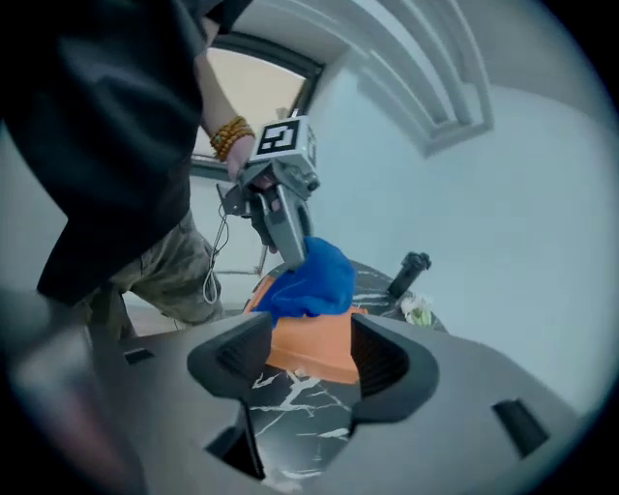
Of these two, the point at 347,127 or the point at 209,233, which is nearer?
the point at 347,127

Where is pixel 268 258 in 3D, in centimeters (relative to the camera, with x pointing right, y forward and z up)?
(-33.4, 114.5, -10.9)

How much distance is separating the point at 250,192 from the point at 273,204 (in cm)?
3.8

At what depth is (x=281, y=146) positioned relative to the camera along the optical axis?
0.14 m

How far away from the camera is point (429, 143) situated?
0.96 m

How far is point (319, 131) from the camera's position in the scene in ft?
2.08

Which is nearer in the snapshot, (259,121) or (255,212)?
(255,212)

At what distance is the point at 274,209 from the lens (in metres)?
0.15

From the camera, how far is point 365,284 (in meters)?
0.57

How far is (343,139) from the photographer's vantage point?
0.70 meters

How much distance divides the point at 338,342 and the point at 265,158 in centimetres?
30.2

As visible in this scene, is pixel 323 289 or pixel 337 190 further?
pixel 337 190

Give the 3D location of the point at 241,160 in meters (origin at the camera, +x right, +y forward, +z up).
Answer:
(-0.092, 0.169, 0.113)

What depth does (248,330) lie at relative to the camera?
78 millimetres

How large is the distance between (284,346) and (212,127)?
34.9 centimetres

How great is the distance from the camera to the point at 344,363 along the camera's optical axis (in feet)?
0.65

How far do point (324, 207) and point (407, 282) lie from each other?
60.1 centimetres
